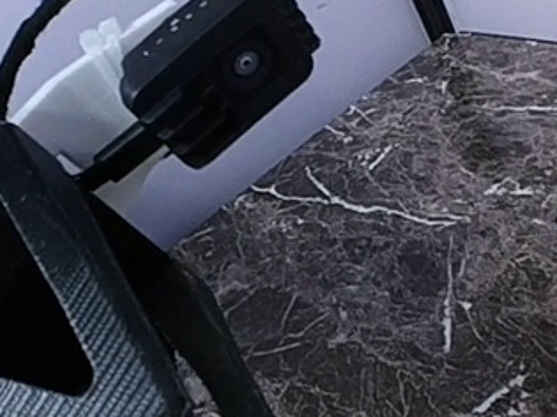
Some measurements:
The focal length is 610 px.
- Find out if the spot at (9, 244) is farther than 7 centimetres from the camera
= yes
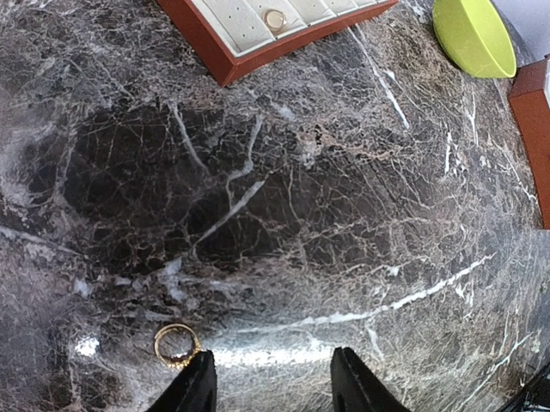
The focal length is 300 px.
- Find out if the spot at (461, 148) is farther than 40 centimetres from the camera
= no
